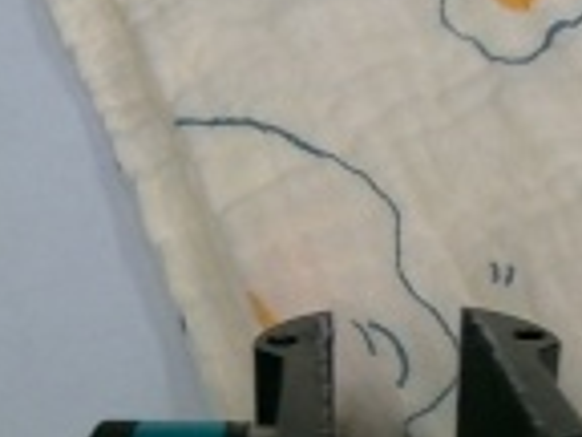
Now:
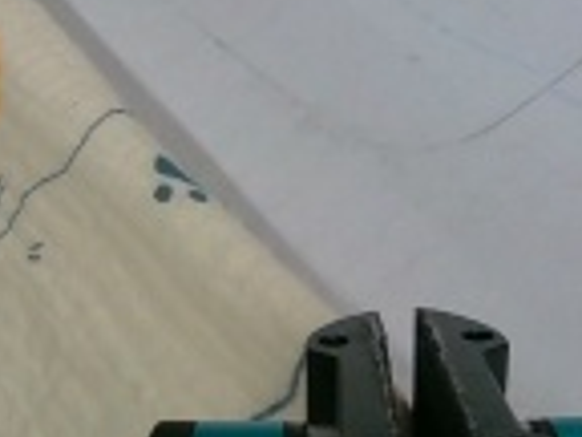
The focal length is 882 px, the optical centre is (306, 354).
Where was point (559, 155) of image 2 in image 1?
out of view
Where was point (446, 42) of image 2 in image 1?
out of view
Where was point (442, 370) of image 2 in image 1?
on the gripper
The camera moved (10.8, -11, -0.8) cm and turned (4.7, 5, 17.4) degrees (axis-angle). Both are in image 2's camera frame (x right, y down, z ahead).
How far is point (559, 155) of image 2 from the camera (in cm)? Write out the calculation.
Match in image 1: out of view, so can't triangulate
Depth ≈ 17.6 cm
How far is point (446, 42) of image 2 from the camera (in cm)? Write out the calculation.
Match in image 1: out of view, so can't triangulate
Depth ≈ 19.8 cm
